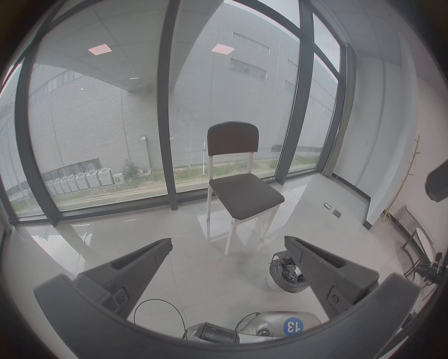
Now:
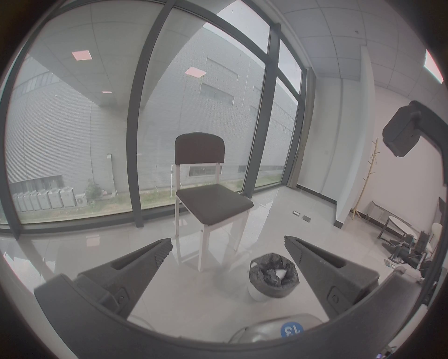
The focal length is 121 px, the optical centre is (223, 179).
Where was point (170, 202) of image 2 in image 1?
[202, 182]
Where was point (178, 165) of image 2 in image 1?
[210, 156]
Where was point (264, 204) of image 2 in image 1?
[295, 192]
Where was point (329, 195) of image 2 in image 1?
[365, 190]
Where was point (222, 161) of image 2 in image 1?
[255, 150]
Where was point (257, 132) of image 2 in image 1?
[293, 114]
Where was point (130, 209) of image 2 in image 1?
[165, 192]
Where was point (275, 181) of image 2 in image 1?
[310, 167]
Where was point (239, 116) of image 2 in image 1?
[275, 97]
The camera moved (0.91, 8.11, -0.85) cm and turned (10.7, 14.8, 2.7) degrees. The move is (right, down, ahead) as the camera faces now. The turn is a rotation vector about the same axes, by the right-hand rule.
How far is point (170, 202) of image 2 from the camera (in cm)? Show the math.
In image 1: (202, 182)
Lens distortion: small
Corrected for the turn = (202, 182) rotated by (-10.7, -14.8, -2.7) degrees = (167, 208)
Shift in y = 208 − 202 = 6 px, too small to triangulate
Estimated depth ≈ 117.6 cm
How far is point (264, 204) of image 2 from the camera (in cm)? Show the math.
In image 1: (295, 192)
Lens distortion: too large to triangulate
Estimated depth ≈ 171.0 cm
